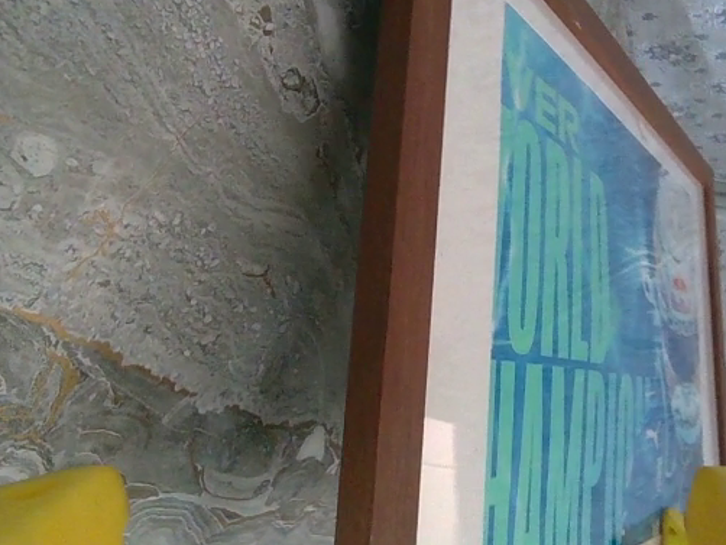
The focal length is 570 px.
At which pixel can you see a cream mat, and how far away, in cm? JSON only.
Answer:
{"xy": [456, 372], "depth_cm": 19.8}

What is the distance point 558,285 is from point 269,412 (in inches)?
5.65

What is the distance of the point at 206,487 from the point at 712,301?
0.416m

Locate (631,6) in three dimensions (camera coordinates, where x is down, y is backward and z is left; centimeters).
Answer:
(-24.7, -51.2, -24.8)

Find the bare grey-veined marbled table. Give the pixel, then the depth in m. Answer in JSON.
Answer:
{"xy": [145, 227], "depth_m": 0.171}

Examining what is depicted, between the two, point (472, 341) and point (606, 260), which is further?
point (606, 260)

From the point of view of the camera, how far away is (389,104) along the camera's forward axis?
0.610ft

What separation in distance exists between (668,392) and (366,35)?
0.300 metres

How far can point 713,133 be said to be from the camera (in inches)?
25.98

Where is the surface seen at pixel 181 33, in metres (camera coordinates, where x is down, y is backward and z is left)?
(-0.068, -0.165, 0.051)

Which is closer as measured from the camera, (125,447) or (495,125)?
(125,447)

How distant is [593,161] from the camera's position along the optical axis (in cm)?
29.9

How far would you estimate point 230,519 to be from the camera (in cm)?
23.5

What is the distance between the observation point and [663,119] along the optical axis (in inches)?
14.86

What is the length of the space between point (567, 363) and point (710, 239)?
0.908 feet

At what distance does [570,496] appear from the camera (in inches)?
10.17

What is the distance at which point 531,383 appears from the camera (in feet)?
0.779

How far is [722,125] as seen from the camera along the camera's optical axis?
2.086 ft
